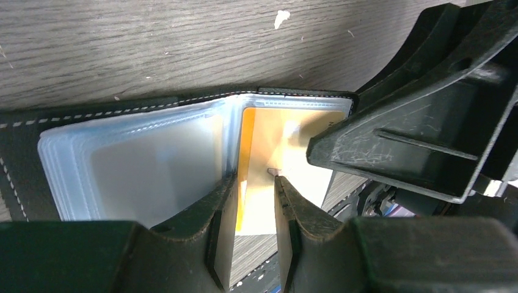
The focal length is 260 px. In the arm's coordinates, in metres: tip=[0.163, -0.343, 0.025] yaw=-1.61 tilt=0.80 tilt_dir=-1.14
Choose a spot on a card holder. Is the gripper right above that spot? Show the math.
Card holder: at (107, 151)
Spot straight below the gripper: (254, 179)
Gap right in the picture ≈ -0.064 m
Gap up in the picture ≈ 0.043 m
Picture right, in the arm's axes = (cos(yaw), sin(yaw)) = (cos(-1.61), sin(-1.61)) = (-0.039, -0.999)
Picture up, in the arm's axes = (-sin(yaw), cos(yaw)) = (0.999, -0.039)
Move = gap right · picture right + gap up · picture up = -0.064 · (-0.039, -0.999) + 0.043 · (0.999, -0.039) = (0.045, 0.062) m
Goal = tip + move = (0.163, -0.343) + (0.045, 0.062) = (0.208, -0.281) m
Length of the move = √(0.045² + 0.062²) = 0.077 m
Lined up (within 0.02 m)? 0.077 ≥ 0.02, so no
